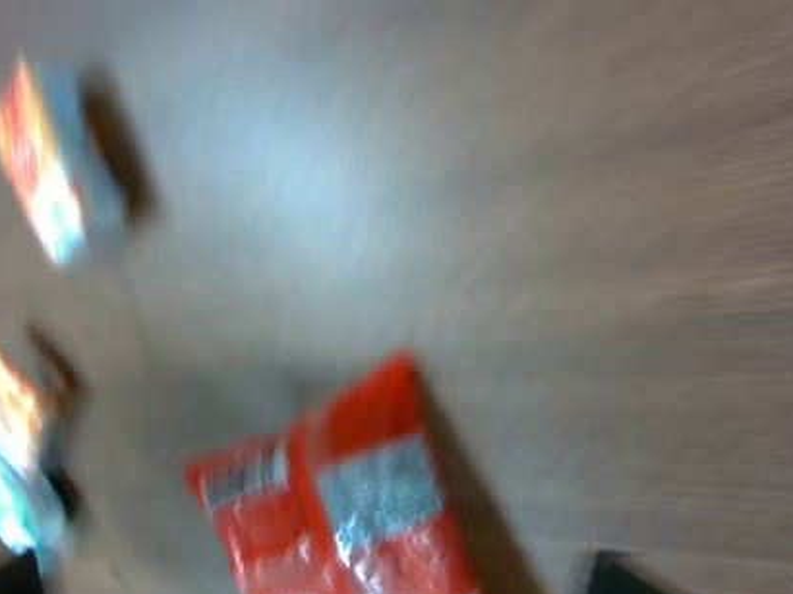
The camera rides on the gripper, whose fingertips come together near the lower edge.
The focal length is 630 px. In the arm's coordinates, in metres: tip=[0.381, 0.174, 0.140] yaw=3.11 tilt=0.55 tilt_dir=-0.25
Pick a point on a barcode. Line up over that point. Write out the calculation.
Barcode: at (258, 475)
Where the gripper would land: (541, 333)
Gap right in the image: about -0.089 m
Gap up in the image: about -0.061 m
Image right, in the arm's axes = (cos(yaw), sin(yaw)) = (cos(3.11), sin(3.11)) = (-1.000, 0.032)
Image up, in the arm's axes = (-sin(yaw), cos(yaw)) = (-0.032, -1.000)
Move = gap right * image right + gap up * image up = -0.089 * (-1.000, 0.032) + (-0.061) * (-0.032, -1.000) = (0.091, 0.058) m
Goal = tip + move = (0.381, 0.174) + (0.091, 0.058) = (0.472, 0.232) m
Distance to move = sqrt(0.091^2 + 0.058^2) = 0.108 m
Lined up to begin with (within 0.02 m)? 0.108 >= 0.02, so no
